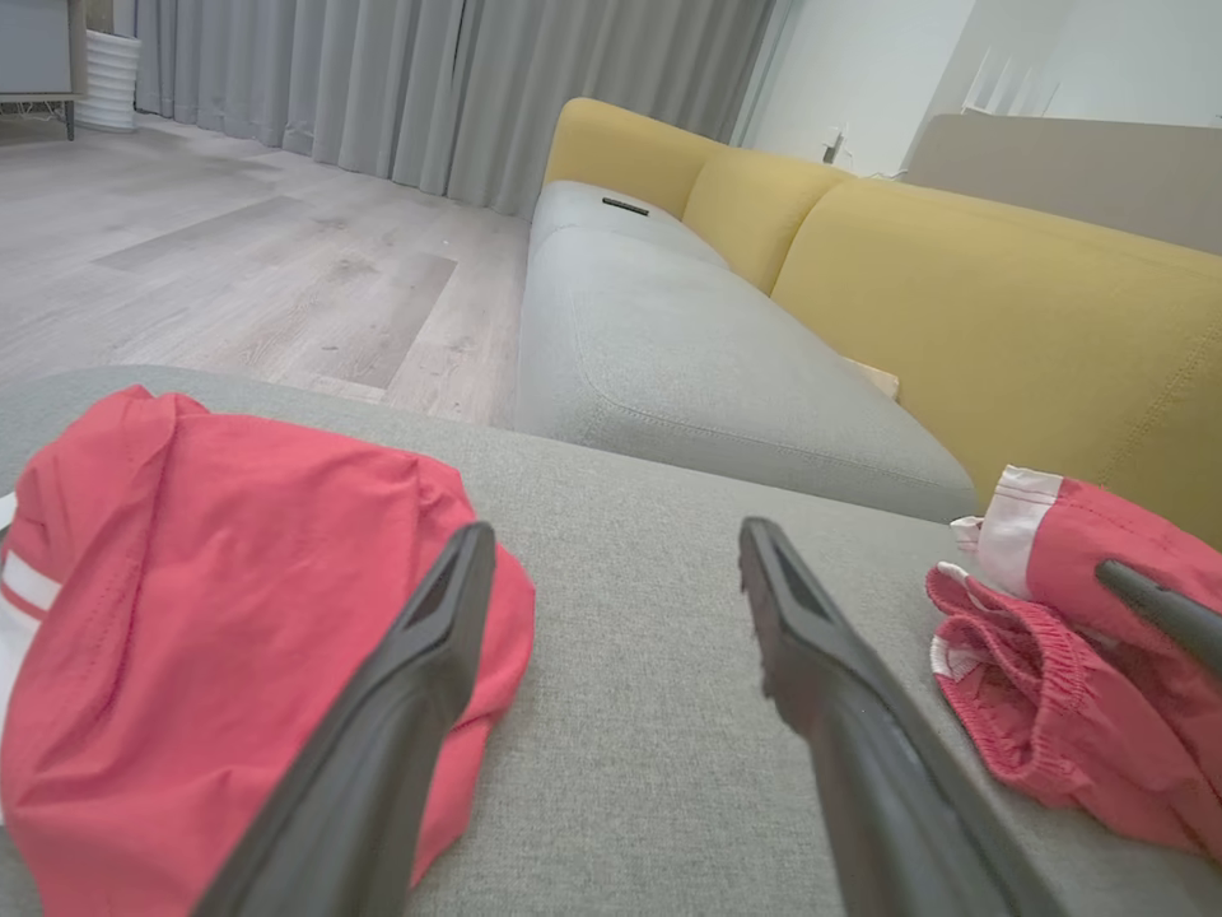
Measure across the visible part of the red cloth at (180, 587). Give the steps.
Physical size ≈ 14.0 cm
Edge pixels: (7, 826), (298, 427)
Size in the image = √((298 − 7)² + (826 − 427)²) = 494 px
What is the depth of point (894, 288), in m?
1.155
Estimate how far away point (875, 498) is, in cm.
73.2
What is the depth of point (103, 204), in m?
1.710
